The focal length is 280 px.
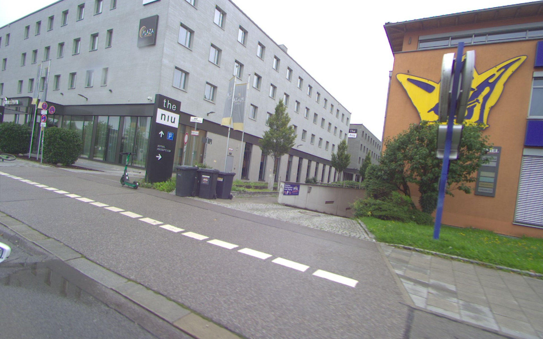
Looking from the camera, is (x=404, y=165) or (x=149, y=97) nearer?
(x=404, y=165)

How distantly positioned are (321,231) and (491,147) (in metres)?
7.65

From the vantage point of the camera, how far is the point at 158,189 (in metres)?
10.5

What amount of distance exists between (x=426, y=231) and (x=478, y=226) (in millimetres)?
6369

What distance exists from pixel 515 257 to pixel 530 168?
8.33 meters

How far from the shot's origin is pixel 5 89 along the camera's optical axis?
116 ft

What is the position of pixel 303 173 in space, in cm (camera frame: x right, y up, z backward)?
(453, 46, -4128)

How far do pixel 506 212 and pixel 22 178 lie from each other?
18921mm

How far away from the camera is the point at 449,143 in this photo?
6.71 meters

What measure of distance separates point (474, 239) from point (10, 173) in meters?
16.3

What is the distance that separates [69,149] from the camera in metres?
17.7

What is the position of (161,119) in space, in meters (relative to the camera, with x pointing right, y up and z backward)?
(-4.53, 2.25, -11.34)

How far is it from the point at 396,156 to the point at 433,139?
60.9 inches

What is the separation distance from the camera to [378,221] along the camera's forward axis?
8.69 meters

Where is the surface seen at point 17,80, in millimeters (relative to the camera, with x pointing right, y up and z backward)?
(-30275, 10995, -33117)

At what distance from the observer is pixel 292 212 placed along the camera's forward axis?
369 inches

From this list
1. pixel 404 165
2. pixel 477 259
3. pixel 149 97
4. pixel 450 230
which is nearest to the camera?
pixel 477 259

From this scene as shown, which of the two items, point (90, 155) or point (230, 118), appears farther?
point (90, 155)

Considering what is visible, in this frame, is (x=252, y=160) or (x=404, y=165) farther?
(x=252, y=160)

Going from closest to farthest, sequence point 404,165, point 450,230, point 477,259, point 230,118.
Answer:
1. point 477,259
2. point 450,230
3. point 404,165
4. point 230,118

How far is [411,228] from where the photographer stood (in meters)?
8.34

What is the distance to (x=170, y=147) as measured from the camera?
11841 mm

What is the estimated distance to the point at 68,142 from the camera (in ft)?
57.5
